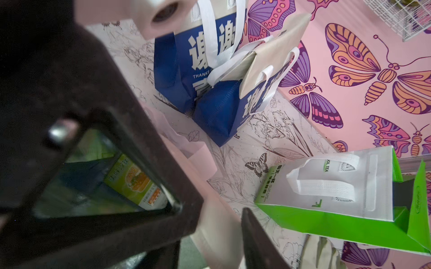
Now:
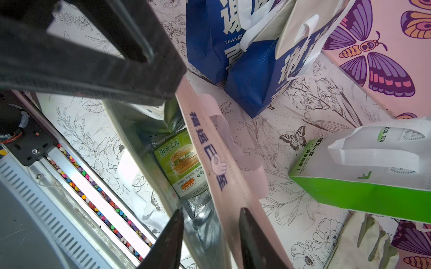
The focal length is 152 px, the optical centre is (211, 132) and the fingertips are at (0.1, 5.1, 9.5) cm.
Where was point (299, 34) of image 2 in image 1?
[258, 79]
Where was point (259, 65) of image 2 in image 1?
[225, 100]
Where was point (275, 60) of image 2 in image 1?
[239, 99]
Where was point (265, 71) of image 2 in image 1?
[230, 106]
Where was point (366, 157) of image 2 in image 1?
[316, 187]
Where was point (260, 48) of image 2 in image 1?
[226, 85]
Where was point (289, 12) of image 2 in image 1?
[250, 62]
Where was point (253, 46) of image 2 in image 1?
[220, 84]
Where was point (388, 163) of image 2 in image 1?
[333, 193]
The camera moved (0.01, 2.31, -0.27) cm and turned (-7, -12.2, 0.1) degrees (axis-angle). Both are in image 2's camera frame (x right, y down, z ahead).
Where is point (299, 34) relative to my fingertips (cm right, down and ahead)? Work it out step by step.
Match in image 1: (258, 79)
Lens distortion: small, but non-square pixels can throw off triangulation
Estimated depth ≈ 22.8 cm
Right of the camera ≈ 13.2 cm
Down from the camera ≈ -13.7 cm
Offset = (right, down, depth) − fingertips = (13.2, -13.7, 22.8) − (0.1, 5.1, 9.5) = (13.1, -18.8, 13.3) cm
Would the fingertips close on that exact spot? no
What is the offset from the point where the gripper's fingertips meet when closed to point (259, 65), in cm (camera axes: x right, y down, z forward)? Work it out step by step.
Match in image 1: (225, 100)
Lens distortion: small, but non-square pixels can throw off triangulation
Estimated depth ≈ 28.1 cm
Right of the camera ≈ 8.9 cm
Down from the camera ≈ -11.5 cm
Offset = (right, down, depth) − fingertips = (8.9, -11.5, 28.1) − (0.1, 5.1, 9.5) = (8.8, -16.6, 18.6) cm
Would the fingertips close on that exact spot? no
